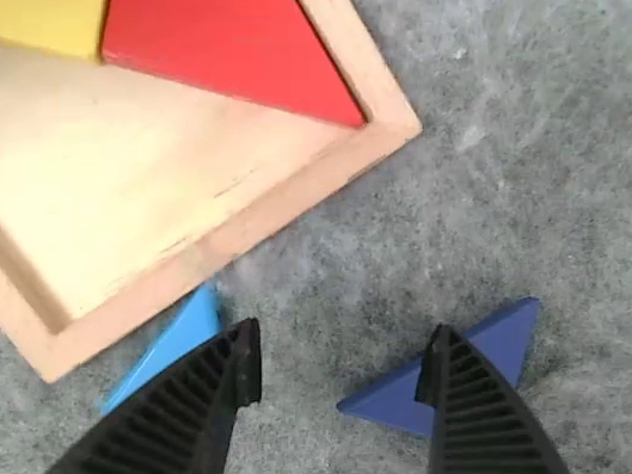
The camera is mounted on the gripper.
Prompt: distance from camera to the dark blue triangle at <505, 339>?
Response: About 0.159 meters

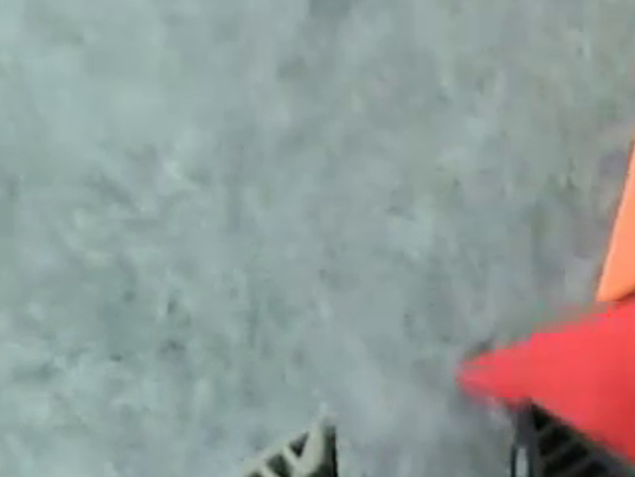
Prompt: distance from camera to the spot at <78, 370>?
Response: About 0.190 meters

